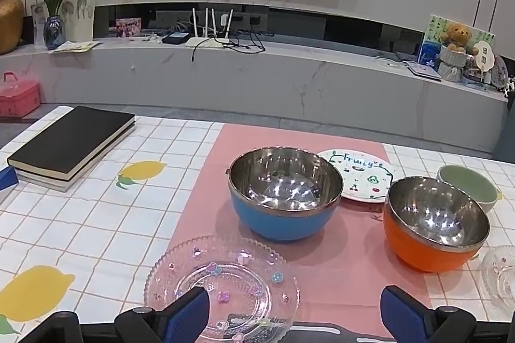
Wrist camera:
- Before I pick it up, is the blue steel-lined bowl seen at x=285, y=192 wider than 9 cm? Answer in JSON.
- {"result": true}
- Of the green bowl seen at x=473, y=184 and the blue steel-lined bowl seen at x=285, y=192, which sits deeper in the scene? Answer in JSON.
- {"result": "green bowl"}
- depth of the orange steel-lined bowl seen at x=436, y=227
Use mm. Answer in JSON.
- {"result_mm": 422}
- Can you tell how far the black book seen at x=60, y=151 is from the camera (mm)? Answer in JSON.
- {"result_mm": 482}
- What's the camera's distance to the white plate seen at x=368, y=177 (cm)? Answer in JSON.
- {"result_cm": 55.7}
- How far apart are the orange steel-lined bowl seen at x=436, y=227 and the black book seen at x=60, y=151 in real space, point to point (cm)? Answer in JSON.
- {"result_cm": 56.1}
